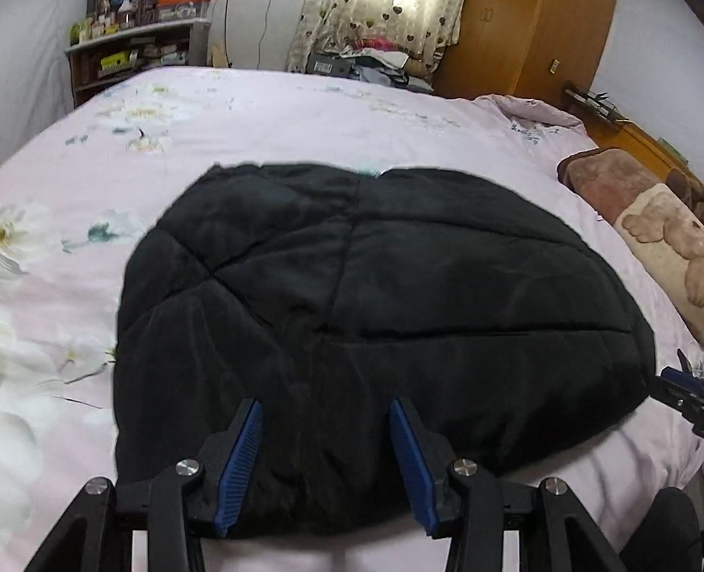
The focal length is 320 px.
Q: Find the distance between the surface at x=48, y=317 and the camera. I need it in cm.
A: I'd say 15.8 cm.
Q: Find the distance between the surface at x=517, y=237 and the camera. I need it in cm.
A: I'd say 22.0 cm.
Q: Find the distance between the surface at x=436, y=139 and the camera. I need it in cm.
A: I'd say 66.7 cm.
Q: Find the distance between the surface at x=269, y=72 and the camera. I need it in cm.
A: I'd say 90.3 cm.
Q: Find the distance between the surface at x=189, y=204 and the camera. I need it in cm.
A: I'd say 17.8 cm.
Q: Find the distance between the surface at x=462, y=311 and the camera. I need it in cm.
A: I'd say 15.6 cm.
